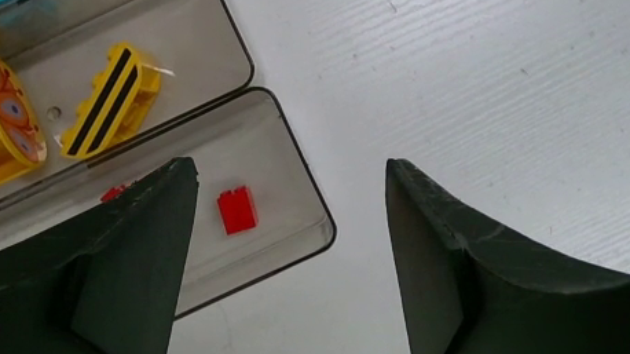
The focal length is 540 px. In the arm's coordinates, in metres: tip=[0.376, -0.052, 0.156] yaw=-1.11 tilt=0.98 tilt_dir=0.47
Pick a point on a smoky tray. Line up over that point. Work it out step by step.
Smoky tray: at (196, 7)
Going straight down, the gripper lands at: (301, 165)
Gap right in the picture ≈ -0.057 m
Gap up in the picture ≈ 0.085 m
Picture right, in the arm's axes = (cos(yaw), sin(yaw)) = (cos(-1.11), sin(-1.11)) = (0.445, -0.896)
Picture up, in the arm's axes = (-sin(yaw), cos(yaw)) = (0.896, 0.445)
Move = gap right × picture right + gap up × picture up = -0.057 × (0.445, -0.896) + 0.085 × (0.896, 0.445) = (0.051, 0.089) m
New position = tip + move = (0.376, -0.052) + (0.051, 0.089) = (0.427, 0.037) m
Distance to move = √(0.051² + 0.089²) = 0.103 m
Already lined up (within 0.02 m)? 0.103 ≥ 0.02, so no
